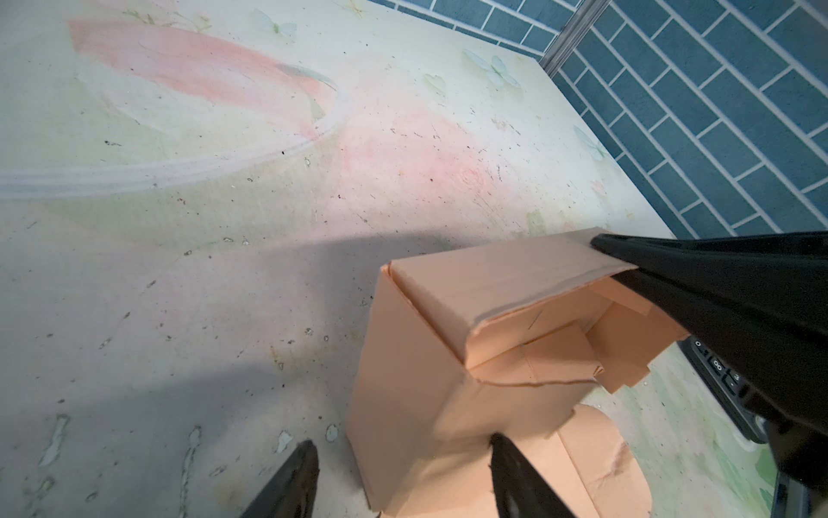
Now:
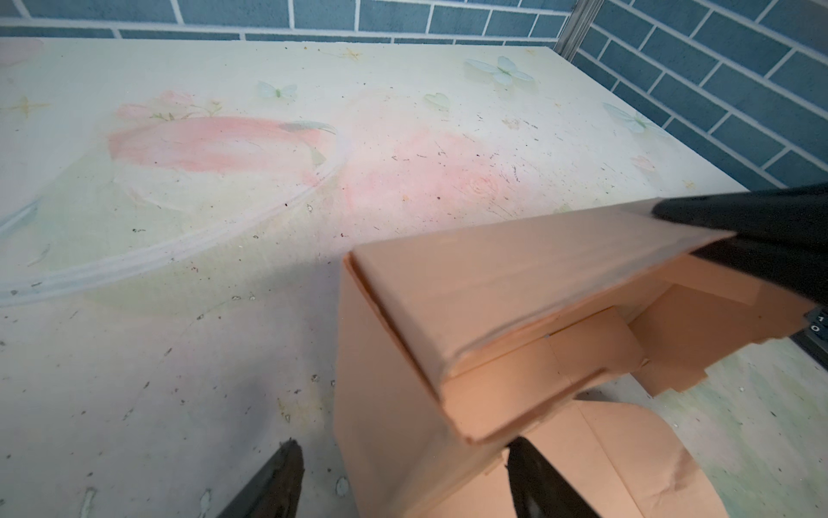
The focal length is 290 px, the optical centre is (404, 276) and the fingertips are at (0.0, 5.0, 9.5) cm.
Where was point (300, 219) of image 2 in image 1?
[297, 171]
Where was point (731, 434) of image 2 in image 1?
[634, 416]
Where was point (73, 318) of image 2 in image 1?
[32, 229]
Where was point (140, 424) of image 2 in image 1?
[120, 354]
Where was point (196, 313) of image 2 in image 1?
[183, 247]
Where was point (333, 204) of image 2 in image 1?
[331, 163]
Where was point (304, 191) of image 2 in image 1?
[302, 143]
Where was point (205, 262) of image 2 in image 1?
[193, 195]
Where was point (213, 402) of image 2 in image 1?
[202, 341]
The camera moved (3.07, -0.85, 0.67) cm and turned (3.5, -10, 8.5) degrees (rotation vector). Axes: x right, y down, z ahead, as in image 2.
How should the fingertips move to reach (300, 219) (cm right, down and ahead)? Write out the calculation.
Same point in image 1: (297, 171)
Lens distortion: small
Corrected for the turn = (297, 171) rotated by (-3.5, 10, -8.5) degrees = (341, 207)
Parallax in x = 341 − 300 = 41 px
Pixels from centre = 341 − 404 = -63 px
Depth = (focal length × move right − pixels from centre × move ahead) ÷ parallax = (290 × 3.07 − (-63) × 0.67) ÷ 41 = (890.3 − (-42.21)) ÷ 41 = 932.51 ÷ 41 = 22.7 cm
Right of the camera ≈ -8.1 cm
Down from the camera ≈ -4.2 cm
From the fingertips = (right, down, depth) − fingertips = (-8.1, -4.2, 22.7) − (0.0, 5.0, 9.5) = (-8.1, -9.2, 13.2) cm
Would the fingertips close on that exact spot? no
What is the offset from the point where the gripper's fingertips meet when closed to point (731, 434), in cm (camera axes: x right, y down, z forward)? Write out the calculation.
Same point in image 1: (634, 416)
Lens distortion: small, but non-square pixels can throw off triangulation
Estimated depth ≈ 20.2 cm
Right of the camera ≈ 22.9 cm
Down from the camera ≈ 10.2 cm
From the fingertips = (right, down, depth) − fingertips = (22.9, 10.2, 20.2) − (0.0, 5.0, 9.5) = (22.9, 5.2, 10.7) cm
Would the fingertips close on that exact spot? no
